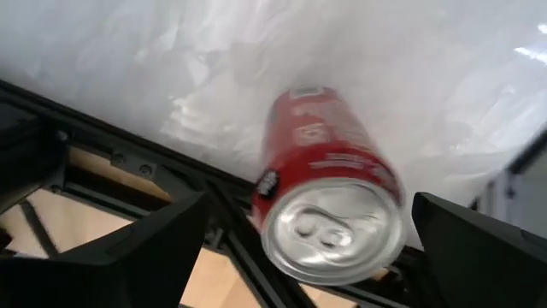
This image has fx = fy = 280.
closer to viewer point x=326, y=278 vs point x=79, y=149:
Point x=326, y=278.
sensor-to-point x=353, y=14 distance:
180 mm.
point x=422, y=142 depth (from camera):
221 mm.
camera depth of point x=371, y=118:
213 mm.
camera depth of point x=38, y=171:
200 mm.
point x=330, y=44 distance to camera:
189 mm.
